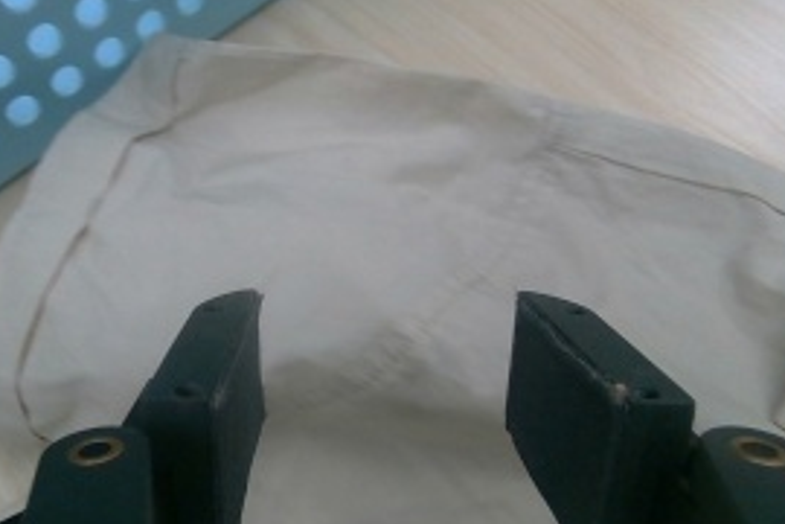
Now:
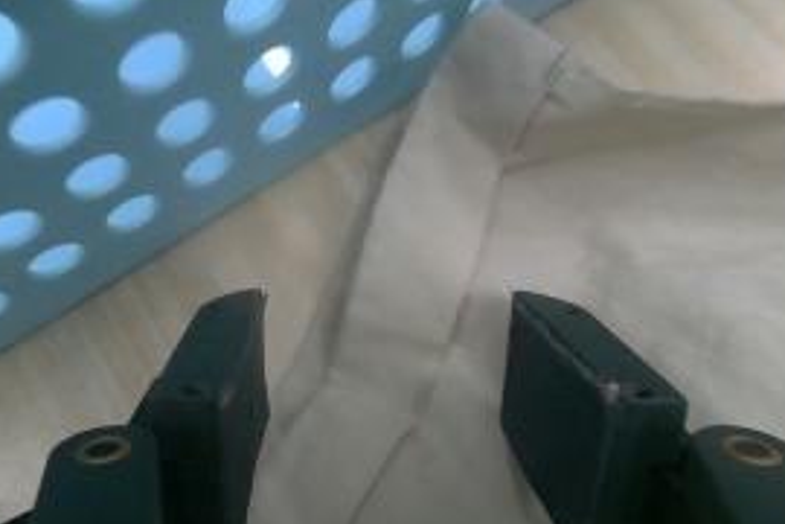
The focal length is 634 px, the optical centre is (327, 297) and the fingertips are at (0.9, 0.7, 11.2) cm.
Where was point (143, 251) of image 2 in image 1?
out of view
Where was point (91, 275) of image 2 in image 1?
out of view
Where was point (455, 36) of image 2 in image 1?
[133, 59]
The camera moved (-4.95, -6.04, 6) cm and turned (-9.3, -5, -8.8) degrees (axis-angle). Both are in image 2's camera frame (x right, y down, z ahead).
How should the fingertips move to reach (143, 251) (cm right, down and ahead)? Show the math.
In image 1: out of view, so can't triangulate
Estimated depth ≈ 12.3 cm
Right of the camera = (x - centre x) * depth / focal length = (143 - 327) * 12.3 / 634 = -3.6 cm
Down from the camera = (y - centre y) * depth / focal length = (251 - 297) * 12.3 / 634 = -0.9 cm
Offset = (right, down, depth) - fingertips = (-3.6, -0.9, 12.3) - (0.9, 0.7, 11.2) = (-4.5, -1.6, 1.1) cm
Between the fingers? no
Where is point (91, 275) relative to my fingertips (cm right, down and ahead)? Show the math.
In image 1: out of view, so can't triangulate
Estimated depth ≈ 11.8 cm
Right of the camera = (x - centre x) * depth / focal length = (91 - 327) * 11.8 / 634 = -4.4 cm
Down from the camera = (y - centre y) * depth / focal length = (275 - 297) * 11.8 / 634 = -0.4 cm
Offset = (right, down, depth) - fingertips = (-4.4, -0.4, 11.8) - (0.9, 0.7, 11.2) = (-5.3, -1.1, 0.6) cm
Between the fingers? no
